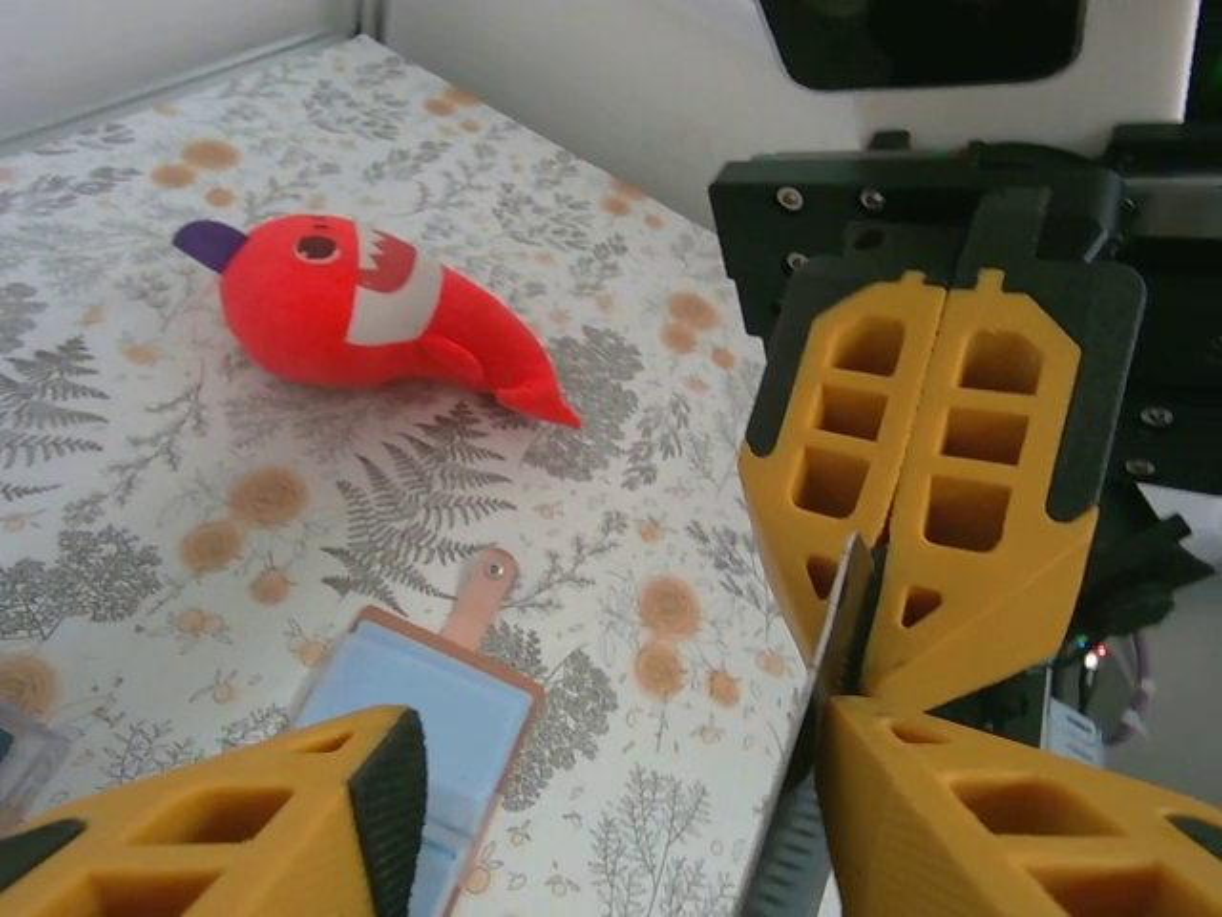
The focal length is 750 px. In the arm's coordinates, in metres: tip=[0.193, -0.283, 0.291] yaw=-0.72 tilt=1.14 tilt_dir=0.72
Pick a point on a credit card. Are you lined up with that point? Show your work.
Credit card: pixel (812, 841)
Going straight down, the gripper lands: below the image
Offset right in the image ≈ 0.028 m
Offset up in the image ≈ -0.009 m (measured in the arm's xy plane; from this camera angle, the point appears above the landing spot)
Image right, in the arm's axes = (cos(yaw), sin(yaw)) = (cos(-0.72), sin(-0.72)) = (0.752, -0.659)
Image up, in the arm's axes = (-sin(yaw), cos(yaw)) = (0.659, 0.752)
Move = offset right × image right + offset up × image up = 0.028 × (0.752, -0.659) + (-0.009) × (0.659, 0.752) = (0.015, -0.025) m
New position = tip + move = (0.193, -0.283) + (0.015, -0.025) = (0.208, -0.308) m
Length of the move = √(0.015² + (-0.025)²) = 0.029 m
Lined up (within 0.02 m)? 0.029 ≥ 0.02, so no
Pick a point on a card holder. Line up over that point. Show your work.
Card holder: pixel (451, 717)
Going straight down, the gripper lands: below the image
Offset right in the image ≈ -0.006 m
Offset up in the image ≈ 0.100 m
Image right, in the arm's axes = (cos(yaw), sin(yaw)) = (cos(-0.72), sin(-0.72)) = (0.752, -0.659)
Image up, in the arm's axes = (-sin(yaw), cos(yaw)) = (0.659, 0.752)
Move = offset right × image right + offset up × image up = -0.006 × (0.752, -0.659) + 0.100 × (0.659, 0.752) = (0.061, 0.079) m
New position = tip + move = (0.193, -0.283) + (0.061, 0.079) = (0.254, -0.204) m
Length of the move = √(0.061² + 0.079²) = 0.100 m
Already lined up (within 0.02 m)? 0.100 ≥ 0.02, so no
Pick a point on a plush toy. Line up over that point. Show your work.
Plush toy: pixel (373, 318)
Going straight down, the gripper lands: below the image
Offset right in the image ≈ -0.081 m
Offset up in the image ≈ 0.291 m
Image right, in the arm's axes = (cos(yaw), sin(yaw)) = (cos(-0.72), sin(-0.72)) = (0.752, -0.659)
Image up, in the arm's axes = (-sin(yaw), cos(yaw)) = (0.659, 0.752)
Move = offset right × image right + offset up × image up = -0.081 × (0.752, -0.659) + 0.291 × (0.659, 0.752) = (0.131, 0.272) m
New position = tip + move = (0.193, -0.283) + (0.131, 0.272) = (0.324, -0.011) m
Length of the move = √(0.131² + 0.272²) = 0.302 m
Already lined up (within 0.02 m)? 0.302 ≥ 0.02, so no
